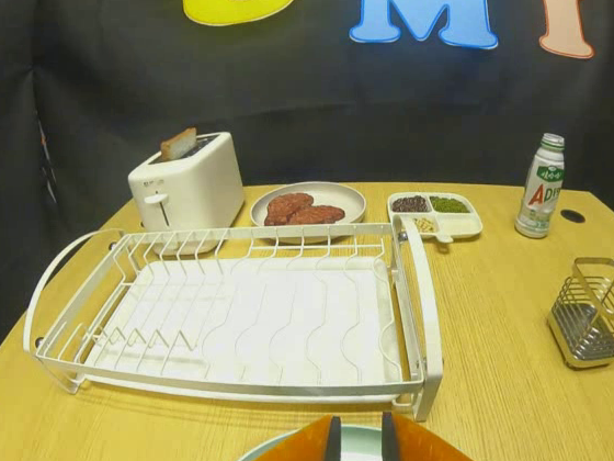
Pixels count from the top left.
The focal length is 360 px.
What is the direct line distance between the point at (400, 372) and the point at (237, 288)?
[A] 244 mm [B] 529 mm [C] 1148 mm
Answer: A
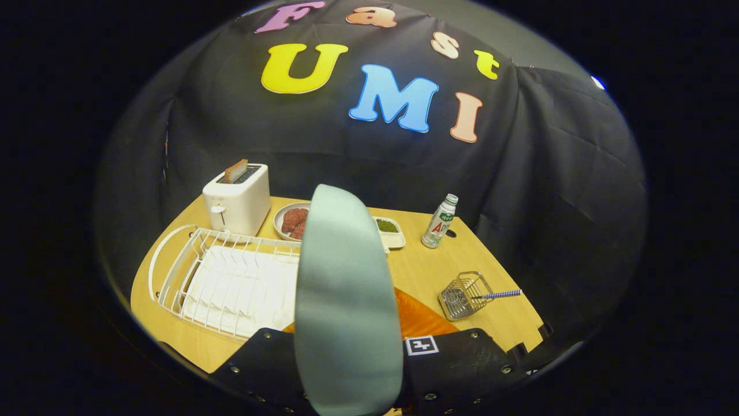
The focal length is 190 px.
What is the direct line distance between the point at (415, 255) and the point at (219, 260)?
[A] 987 mm [B] 515 mm
Answer: B
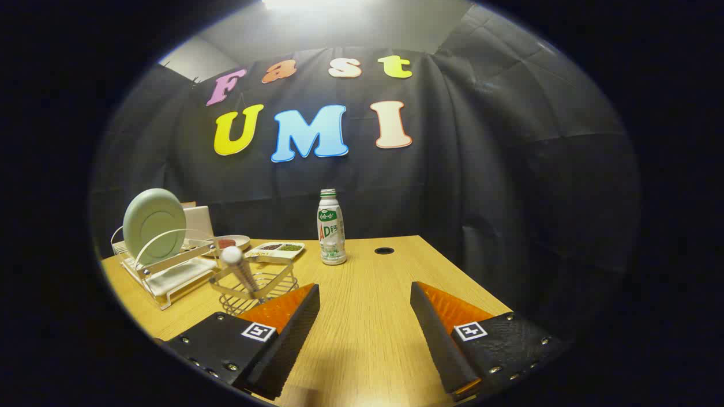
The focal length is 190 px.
What is the direct line distance between the point at (442, 276) and the point at (472, 333)?
[A] 263 mm [B] 125 mm [C] 553 mm
Answer: A
